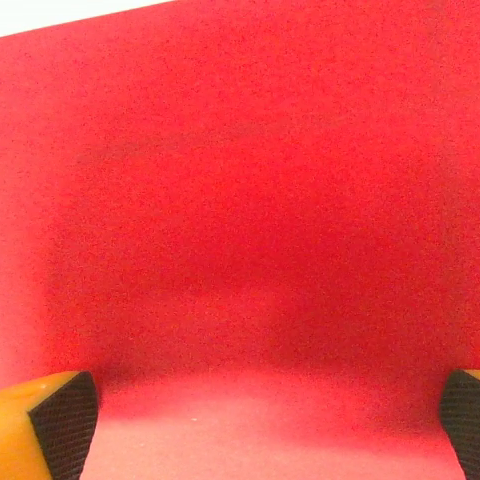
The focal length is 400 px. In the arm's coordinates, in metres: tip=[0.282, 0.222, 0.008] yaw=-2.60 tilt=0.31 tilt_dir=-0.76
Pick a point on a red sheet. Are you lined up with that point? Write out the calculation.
Red sheet: at (270, 214)
Where the gripper would land: (271, 388)
Offset right in the image ≈ 0.001 m
Offset up in the image ≈ 0.042 m
Image right, in the arm's axes = (cos(yaw), sin(yaw)) = (cos(-2.60), sin(-2.60)) = (-0.857, -0.516)
Image up, in the arm's axes = (-sin(yaw), cos(yaw)) = (0.516, -0.857)
Move = offset right × image right + offset up × image up = 0.001 × (-0.857, -0.516) + 0.042 × (0.516, -0.857) = (0.021, -0.037) m
New position = tip + move = (0.282, 0.222) + (0.021, -0.037) = (0.303, 0.185) m
Length of the move = √(0.021² + (-0.037)²) = 0.043 m
Lined up (within 0.02 m)? 0.043 ≥ 0.02, so no
